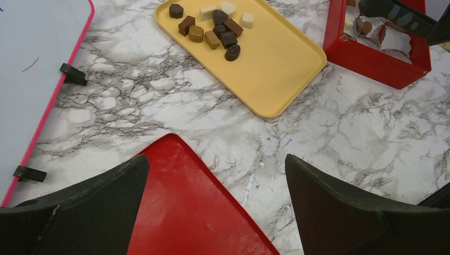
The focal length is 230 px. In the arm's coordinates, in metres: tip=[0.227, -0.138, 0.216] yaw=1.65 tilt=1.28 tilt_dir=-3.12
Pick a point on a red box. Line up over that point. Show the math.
Red box: pixel (366, 60)
Going straight down, the gripper lands at: (195, 197)
Gap right in the image ≈ 0.326 m
Gap up in the image ≈ 0.265 m
Image right, in the arm's axes = (cos(yaw), sin(yaw)) = (cos(1.65), sin(1.65)) = (-0.079, 0.997)
Image up, in the arm's axes = (-sin(yaw), cos(yaw)) = (-0.997, -0.079)
Move = gap right × image right + gap up × image up = 0.326 × (-0.079, 0.997) + 0.265 × (-0.997, -0.079) = (-0.290, 0.304) m
Target = tip + move = (0.227, -0.138) + (-0.290, 0.304) = (-0.063, 0.166) m
Distance to move = √((-0.290)² + 0.304²) = 0.420 m
Lined up before the move (within 0.02 m)? 0.420 ≥ 0.02, so no
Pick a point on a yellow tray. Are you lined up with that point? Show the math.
Yellow tray: pixel (282, 60)
Going straight down, the gripper lands at: (195, 197)
Gap right in the image ≈ 0.158 m
Gap up in the image ≈ 0.265 m
Image right, in the arm's axes = (cos(yaw), sin(yaw)) = (cos(1.65), sin(1.65)) = (-0.079, 0.997)
Image up, in the arm's axes = (-sin(yaw), cos(yaw)) = (-0.997, -0.079)
Move = gap right × image right + gap up × image up = 0.158 × (-0.079, 0.997) + 0.265 × (-0.997, -0.079) = (-0.277, 0.137) m
Target = tip + move = (0.227, -0.138) + (-0.277, 0.137) = (-0.050, -0.001) m
Distance to move = √((-0.277)² + 0.137²) = 0.309 m
Lined up (within 0.02 m)? 0.309 ≥ 0.02, so no
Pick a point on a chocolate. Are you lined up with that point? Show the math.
Chocolate: pixel (188, 22)
Going straight down, the gripper lands at: (195, 197)
Gap right in the image ≈ -0.030 m
Gap up in the image ≈ 0.306 m
Image right, in the arm's axes = (cos(yaw), sin(yaw)) = (cos(1.65), sin(1.65)) = (-0.079, 0.997)
Image up, in the arm's axes = (-sin(yaw), cos(yaw)) = (-0.997, -0.079)
Move = gap right × image right + gap up × image up = -0.030 × (-0.079, 0.997) + 0.306 × (-0.997, -0.079) = (-0.303, -0.054) m
Target = tip + move = (0.227, -0.138) + (-0.303, -0.054) = (-0.076, -0.192) m
Distance to move = √((-0.303)² + (-0.054)²) = 0.308 m
Lined up (within 0.02 m)? 0.308 ≥ 0.02, so no
